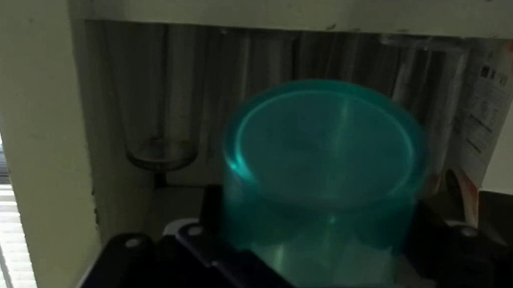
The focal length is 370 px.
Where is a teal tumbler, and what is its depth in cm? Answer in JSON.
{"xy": [298, 202], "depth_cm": 12.2}
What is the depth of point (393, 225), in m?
0.13
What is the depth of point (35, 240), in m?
0.23
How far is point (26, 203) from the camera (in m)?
0.21
